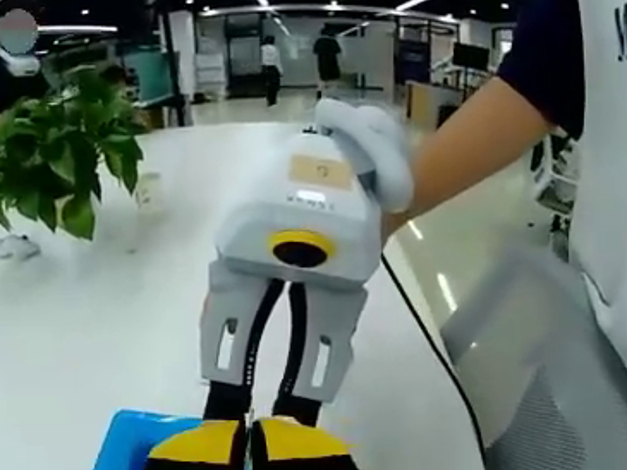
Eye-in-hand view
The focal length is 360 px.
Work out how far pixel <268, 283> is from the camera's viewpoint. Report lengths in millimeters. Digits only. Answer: 186
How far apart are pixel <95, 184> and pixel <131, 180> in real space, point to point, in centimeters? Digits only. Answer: 8.5
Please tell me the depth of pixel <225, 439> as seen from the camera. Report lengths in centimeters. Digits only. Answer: 9.2
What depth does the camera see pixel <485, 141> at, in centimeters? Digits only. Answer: 28.4
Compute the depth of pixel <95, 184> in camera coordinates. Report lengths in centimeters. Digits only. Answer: 51.4
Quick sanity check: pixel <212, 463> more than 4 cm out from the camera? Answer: yep
